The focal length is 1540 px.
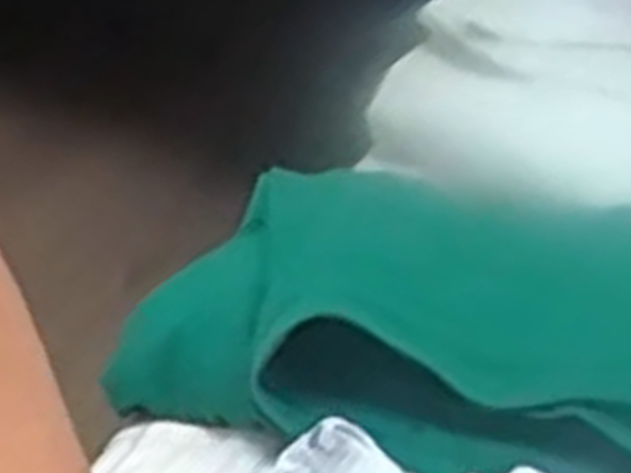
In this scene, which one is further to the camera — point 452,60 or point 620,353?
point 452,60

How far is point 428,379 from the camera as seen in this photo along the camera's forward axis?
61.2cm

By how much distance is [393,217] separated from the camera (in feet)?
2.30

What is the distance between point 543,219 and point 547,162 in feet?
0.33

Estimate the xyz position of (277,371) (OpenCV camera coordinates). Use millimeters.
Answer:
(-16, 55, 628)

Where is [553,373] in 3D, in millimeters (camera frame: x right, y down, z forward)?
(92, 53, 616)

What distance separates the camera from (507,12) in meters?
0.86

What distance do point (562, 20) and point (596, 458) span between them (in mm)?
329

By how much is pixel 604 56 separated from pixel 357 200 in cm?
18.9

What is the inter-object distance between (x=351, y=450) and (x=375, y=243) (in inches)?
5.42

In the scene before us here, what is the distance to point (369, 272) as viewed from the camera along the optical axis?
0.67m

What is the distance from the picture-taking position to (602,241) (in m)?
0.71

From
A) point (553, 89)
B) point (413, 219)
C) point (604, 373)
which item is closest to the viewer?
point (604, 373)

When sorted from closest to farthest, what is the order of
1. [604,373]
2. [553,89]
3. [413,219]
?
[604,373] → [413,219] → [553,89]

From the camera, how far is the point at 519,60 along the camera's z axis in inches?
32.98

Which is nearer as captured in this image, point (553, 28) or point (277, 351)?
point (277, 351)

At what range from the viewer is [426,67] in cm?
83.9

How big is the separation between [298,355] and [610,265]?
0.16 metres

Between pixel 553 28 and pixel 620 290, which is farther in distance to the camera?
pixel 553 28

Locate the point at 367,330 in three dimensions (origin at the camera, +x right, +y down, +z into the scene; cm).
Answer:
(2.0, 3.7, 61.6)

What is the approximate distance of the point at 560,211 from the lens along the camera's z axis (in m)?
0.73

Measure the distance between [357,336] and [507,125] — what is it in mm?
248

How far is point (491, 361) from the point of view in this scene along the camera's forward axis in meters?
0.62
